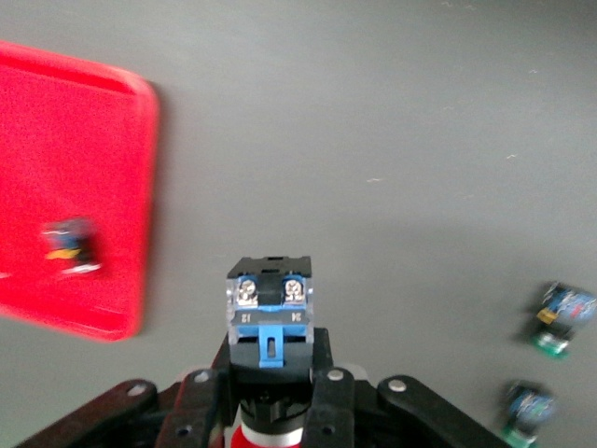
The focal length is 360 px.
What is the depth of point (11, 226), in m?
0.47
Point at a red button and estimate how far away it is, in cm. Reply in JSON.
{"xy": [270, 313], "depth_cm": 12.0}
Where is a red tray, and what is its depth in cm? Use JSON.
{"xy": [84, 131], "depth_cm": 41.8}
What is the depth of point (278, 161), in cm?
40.3
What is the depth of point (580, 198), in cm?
37.6
